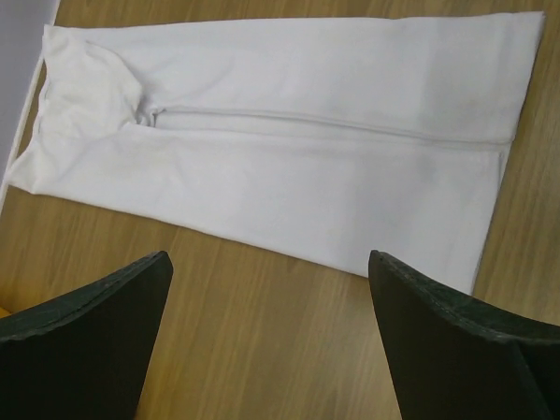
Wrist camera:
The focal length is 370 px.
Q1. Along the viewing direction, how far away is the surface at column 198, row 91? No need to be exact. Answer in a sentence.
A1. From where the picture was taken, the surface at column 198, row 91 is about 395 mm away.

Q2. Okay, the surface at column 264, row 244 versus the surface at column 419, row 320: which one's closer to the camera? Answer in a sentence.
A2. Between the surface at column 419, row 320 and the surface at column 264, row 244, the nearer to the camera turns out to be the surface at column 419, row 320.

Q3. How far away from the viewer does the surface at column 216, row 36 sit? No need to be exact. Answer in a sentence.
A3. The depth of the surface at column 216, row 36 is 396 mm.

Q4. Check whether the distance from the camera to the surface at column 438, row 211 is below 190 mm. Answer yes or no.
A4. no

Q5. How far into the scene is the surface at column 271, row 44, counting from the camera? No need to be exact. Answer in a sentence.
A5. As far as I can tell, the surface at column 271, row 44 is 367 mm from the camera.

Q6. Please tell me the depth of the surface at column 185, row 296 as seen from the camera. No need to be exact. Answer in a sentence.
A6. In this image, the depth of the surface at column 185, row 296 is roughly 370 mm.

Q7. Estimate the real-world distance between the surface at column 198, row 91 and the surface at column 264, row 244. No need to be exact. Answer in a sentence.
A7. From the surface at column 198, row 91 to the surface at column 264, row 244 it is 183 mm.

